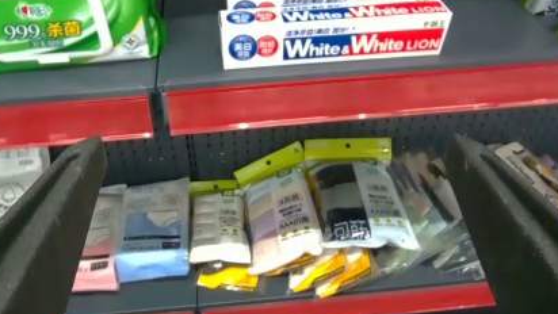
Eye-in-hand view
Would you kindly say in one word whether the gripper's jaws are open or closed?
Open

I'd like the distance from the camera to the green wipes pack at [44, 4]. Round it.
Around 37 centimetres

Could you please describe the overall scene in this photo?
The photo shows dark store shelves with red strips along their front edges, seen between two dark gripper fingers. The upper level holds boxed and packaged toiletries, while the lower level has a row of soft plastic packets in white, blue, pink, green and other colours. A dark perforated panel is visible behind the lower items.

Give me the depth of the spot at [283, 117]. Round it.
Around 42 centimetres

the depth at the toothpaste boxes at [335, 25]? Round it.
Around 41 centimetres

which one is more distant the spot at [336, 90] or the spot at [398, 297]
The spot at [398, 297]

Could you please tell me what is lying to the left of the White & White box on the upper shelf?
A green and white plastic pack marked 999 is lying to its left.

